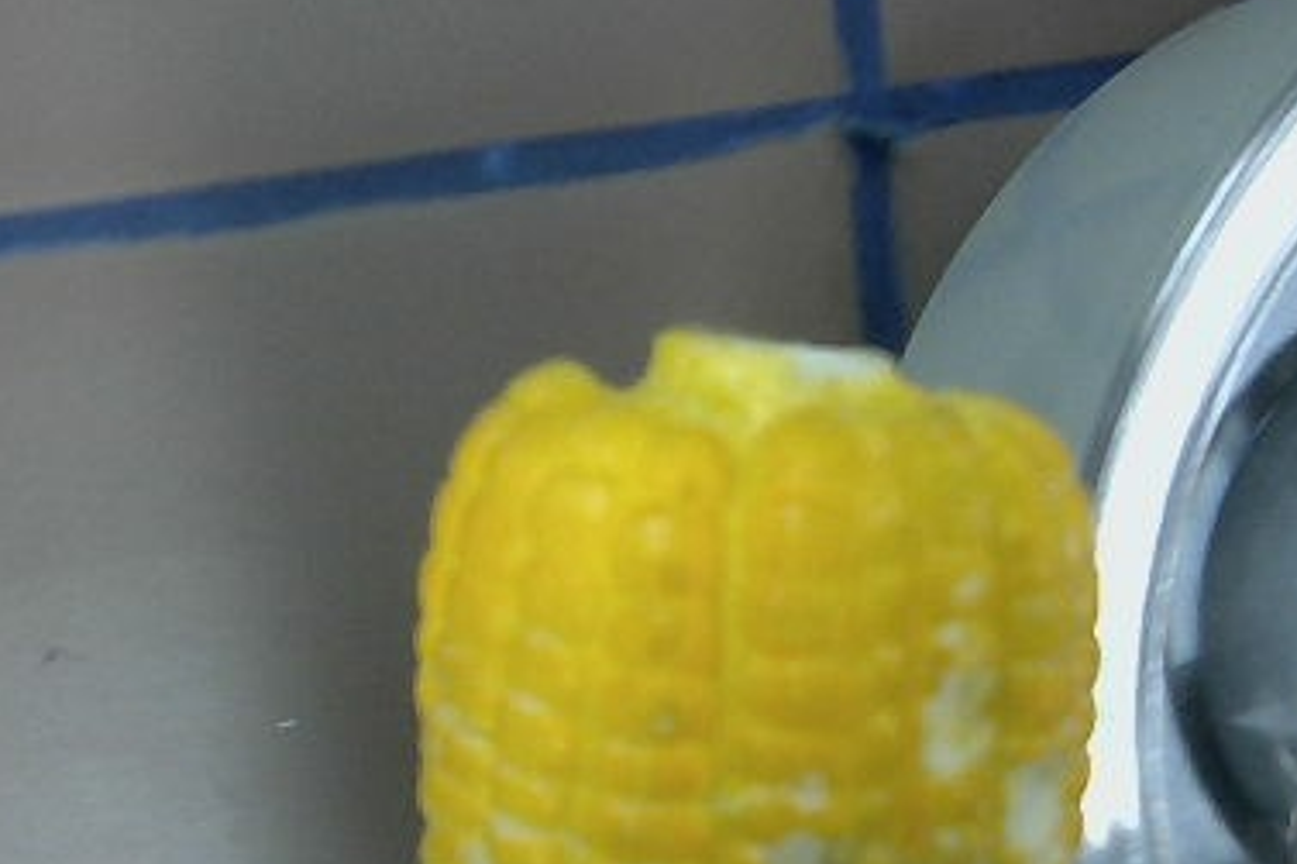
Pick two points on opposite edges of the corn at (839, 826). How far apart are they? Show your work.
Physical size ~ 4.6 cm
Endpoints: (428, 826), (1075, 826)
Size in pixels = 1075 - 428 = 647 px
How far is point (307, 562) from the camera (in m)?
0.30
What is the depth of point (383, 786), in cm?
30.1
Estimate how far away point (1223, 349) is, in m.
0.18
